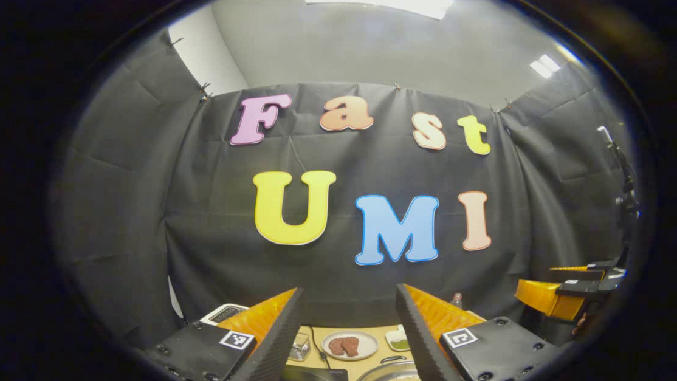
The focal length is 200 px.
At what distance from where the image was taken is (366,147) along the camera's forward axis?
869mm

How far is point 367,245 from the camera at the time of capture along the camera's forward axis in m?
0.77

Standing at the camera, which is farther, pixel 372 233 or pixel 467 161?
pixel 467 161

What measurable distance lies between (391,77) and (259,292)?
2.74 m

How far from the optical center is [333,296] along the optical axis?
0.73 metres

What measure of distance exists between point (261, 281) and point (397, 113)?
1.14 meters

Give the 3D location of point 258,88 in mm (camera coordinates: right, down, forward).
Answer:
(-486, -711, 953)

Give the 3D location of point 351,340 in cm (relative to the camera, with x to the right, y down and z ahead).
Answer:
(4.5, 68.2, 55.6)

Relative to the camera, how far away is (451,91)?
198.6cm

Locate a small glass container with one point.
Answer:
[301,347]

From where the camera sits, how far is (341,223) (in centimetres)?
79.0

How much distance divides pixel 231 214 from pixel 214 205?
0.364 feet

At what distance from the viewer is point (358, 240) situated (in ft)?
2.55

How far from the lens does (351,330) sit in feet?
2.17

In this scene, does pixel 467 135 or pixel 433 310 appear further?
pixel 467 135

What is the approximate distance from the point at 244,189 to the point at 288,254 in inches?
14.91

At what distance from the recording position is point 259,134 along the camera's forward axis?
34.52 inches

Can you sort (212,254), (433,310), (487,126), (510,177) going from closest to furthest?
(433,310) → (212,254) → (510,177) → (487,126)
